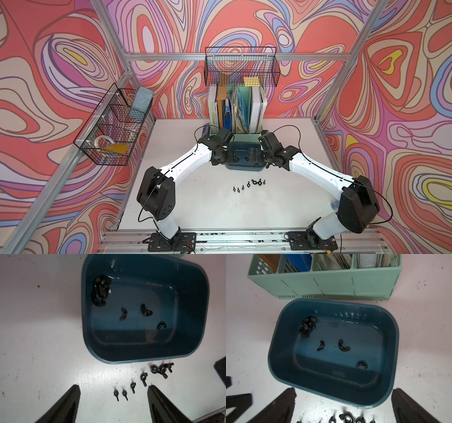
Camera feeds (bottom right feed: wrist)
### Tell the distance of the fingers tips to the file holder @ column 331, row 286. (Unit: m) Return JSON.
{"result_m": 0.21}

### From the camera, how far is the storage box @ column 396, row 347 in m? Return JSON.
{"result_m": 0.16}

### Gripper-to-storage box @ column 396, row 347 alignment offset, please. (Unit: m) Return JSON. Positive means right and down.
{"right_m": 0.08, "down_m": 0.00}

